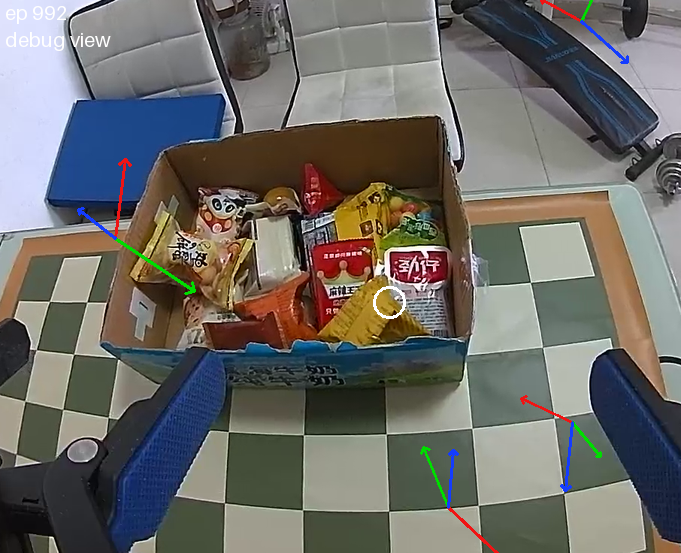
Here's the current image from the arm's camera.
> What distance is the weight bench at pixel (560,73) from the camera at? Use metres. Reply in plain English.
1.411 m from the camera.
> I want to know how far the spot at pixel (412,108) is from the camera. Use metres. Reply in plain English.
Depth: 1.062 m.
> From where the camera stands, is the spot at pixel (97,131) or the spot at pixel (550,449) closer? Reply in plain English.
the spot at pixel (550,449)
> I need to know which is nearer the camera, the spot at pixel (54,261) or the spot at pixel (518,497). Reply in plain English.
The closer one is the spot at pixel (518,497).
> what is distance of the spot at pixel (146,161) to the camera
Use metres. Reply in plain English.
I'd estimate 0.991 m.
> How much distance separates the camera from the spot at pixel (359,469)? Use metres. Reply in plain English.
0.409 m or so.
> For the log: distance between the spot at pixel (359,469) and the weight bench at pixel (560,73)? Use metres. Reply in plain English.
It comes to 1.550 m.
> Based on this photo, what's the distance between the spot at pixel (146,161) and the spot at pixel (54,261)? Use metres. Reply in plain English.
Roughly 0.446 m in a straight line.
